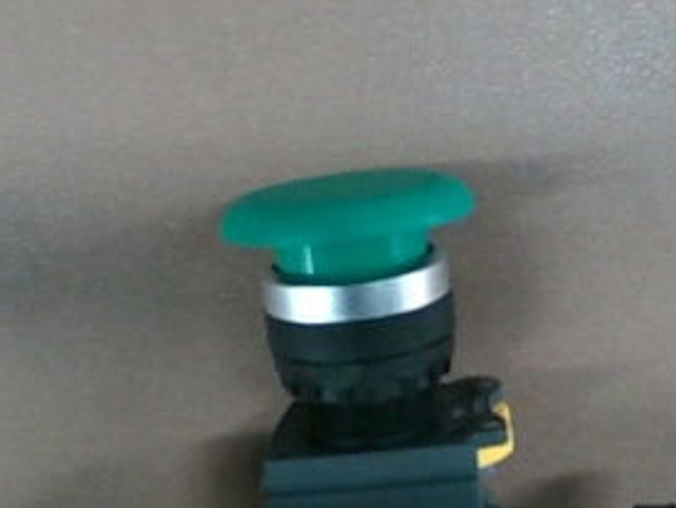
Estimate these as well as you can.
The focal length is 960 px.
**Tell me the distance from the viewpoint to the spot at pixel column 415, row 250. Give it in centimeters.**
Depth: 14.4 cm.

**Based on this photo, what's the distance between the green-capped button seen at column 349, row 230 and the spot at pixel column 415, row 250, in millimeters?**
approx 12 mm

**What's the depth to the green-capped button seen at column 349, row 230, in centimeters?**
Somewhere near 13.7 cm.

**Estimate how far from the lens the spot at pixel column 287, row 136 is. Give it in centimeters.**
Depth: 16.6 cm.

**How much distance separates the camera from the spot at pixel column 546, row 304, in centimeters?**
It's 16.5 cm away.

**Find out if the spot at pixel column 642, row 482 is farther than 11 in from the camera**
No.

